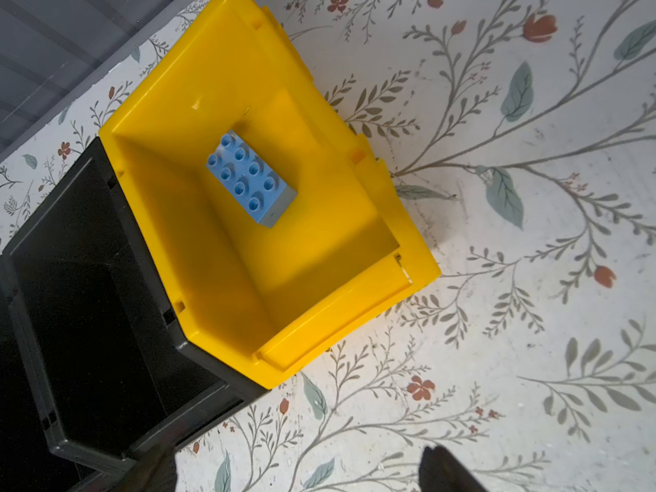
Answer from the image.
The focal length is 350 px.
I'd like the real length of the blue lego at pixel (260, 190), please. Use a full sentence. The actual length of the blue lego at pixel (260, 190) is close to 0.067 m.
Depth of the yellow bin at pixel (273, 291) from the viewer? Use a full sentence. The z-distance from the camera to the yellow bin at pixel (273, 291) is 0.245 m.
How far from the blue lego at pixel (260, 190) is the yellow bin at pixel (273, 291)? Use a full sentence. Going straight from the yellow bin at pixel (273, 291) to the blue lego at pixel (260, 190) covers 0.066 m.
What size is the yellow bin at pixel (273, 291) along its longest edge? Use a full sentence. Taking its longest dimension, the yellow bin at pixel (273, 291) measures about 0.179 m.
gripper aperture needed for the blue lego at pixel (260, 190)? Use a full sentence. The width of the blue lego at pixel (260, 190) is 0.031 m.
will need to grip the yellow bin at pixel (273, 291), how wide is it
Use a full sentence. Edge to edge, the yellow bin at pixel (273, 291) spans 0.120 m.
